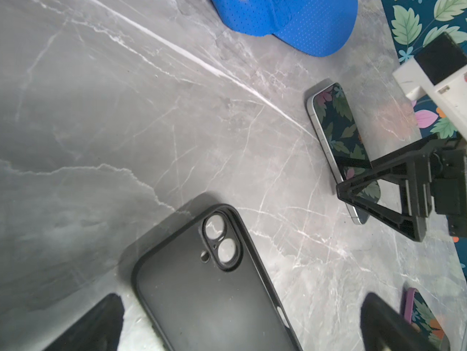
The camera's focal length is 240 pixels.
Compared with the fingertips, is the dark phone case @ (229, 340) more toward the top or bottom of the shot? The dark phone case @ (229, 340) is closer to the bottom edge than the fingertips.
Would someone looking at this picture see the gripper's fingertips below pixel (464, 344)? No.
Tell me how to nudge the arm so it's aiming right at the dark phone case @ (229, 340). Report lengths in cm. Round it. 1 cm to the left and 8 cm down, roughly.
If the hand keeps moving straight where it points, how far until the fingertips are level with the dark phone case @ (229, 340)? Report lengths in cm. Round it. Around 3 cm forward.
